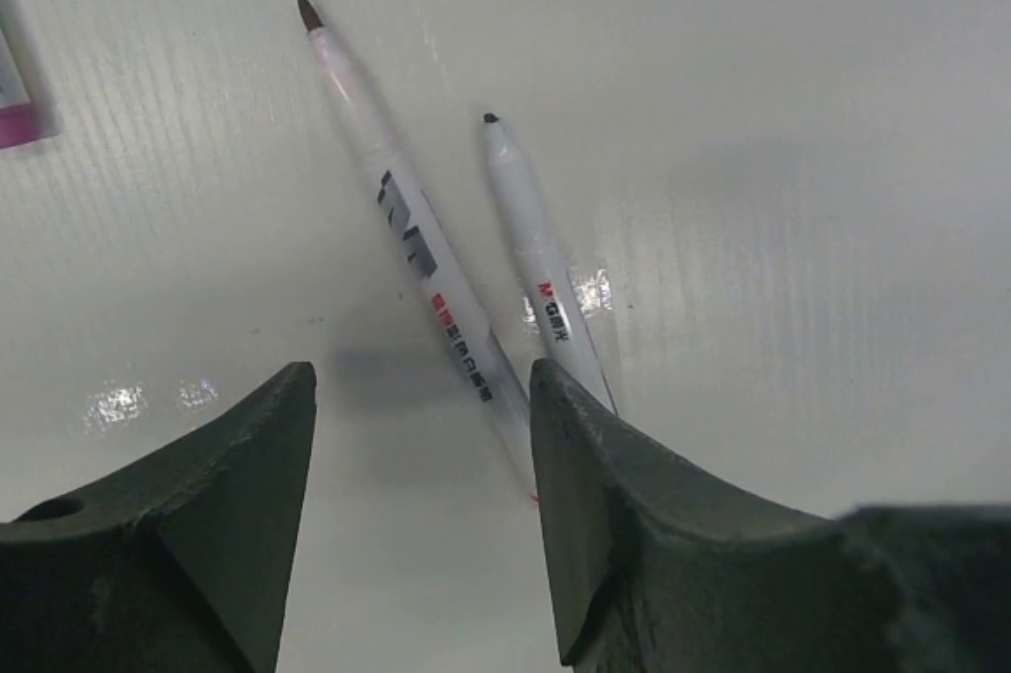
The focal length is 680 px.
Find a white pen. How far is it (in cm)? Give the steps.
Location: (539, 257)
Opposite edges: (520, 274), (565, 259)
Size in the image = sqrt((565 - 520)^2 + (274 - 259)^2) = 47 px
Physical size ≈ 1.1 cm
Depth = focal length * physical size / size in the image = 680 * 1.1 / 47 = 15.9 cm
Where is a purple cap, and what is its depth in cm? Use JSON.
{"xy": [9, 126], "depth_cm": 13.4}
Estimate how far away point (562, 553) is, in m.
0.108
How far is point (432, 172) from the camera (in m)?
0.151
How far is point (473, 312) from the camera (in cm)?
15.5
